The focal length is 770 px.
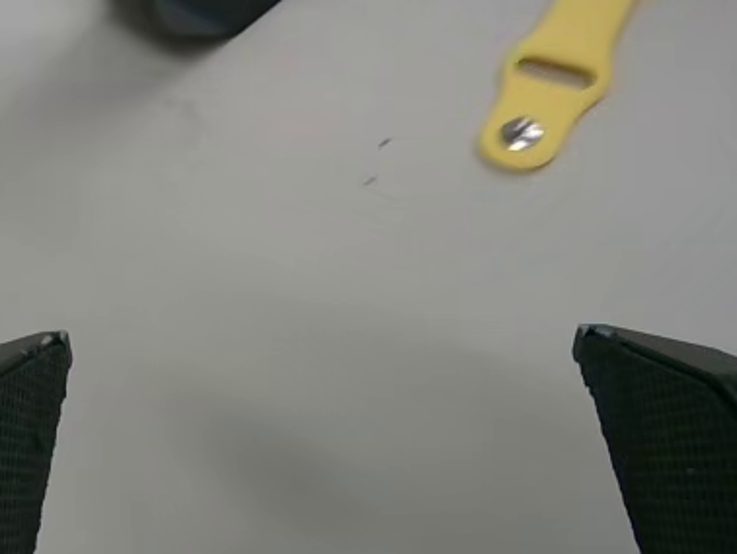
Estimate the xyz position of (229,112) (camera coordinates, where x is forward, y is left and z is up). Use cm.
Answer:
(22.5, 4.2, 4.9)

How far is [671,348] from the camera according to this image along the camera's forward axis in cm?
9.4

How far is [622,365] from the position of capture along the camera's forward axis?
97mm

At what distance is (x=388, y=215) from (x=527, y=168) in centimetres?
3.7

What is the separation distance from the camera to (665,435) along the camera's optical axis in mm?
88

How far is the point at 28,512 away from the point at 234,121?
15.8cm

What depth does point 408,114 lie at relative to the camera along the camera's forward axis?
0.218 meters

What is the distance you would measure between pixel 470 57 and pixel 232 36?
0.249 ft

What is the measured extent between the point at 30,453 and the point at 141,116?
164 millimetres

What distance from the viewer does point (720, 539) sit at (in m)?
0.078

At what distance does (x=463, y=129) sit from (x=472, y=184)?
1.9cm

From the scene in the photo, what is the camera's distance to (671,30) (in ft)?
0.737

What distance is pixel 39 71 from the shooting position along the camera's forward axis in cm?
24.6

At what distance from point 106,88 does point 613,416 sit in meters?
0.194

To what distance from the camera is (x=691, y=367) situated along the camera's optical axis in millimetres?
84

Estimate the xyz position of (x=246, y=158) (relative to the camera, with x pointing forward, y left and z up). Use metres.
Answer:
(0.214, 0.035, 0.033)

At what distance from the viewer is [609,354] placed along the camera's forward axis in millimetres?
101

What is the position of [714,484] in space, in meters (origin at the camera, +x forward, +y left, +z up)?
(0.079, -0.033, -0.020)
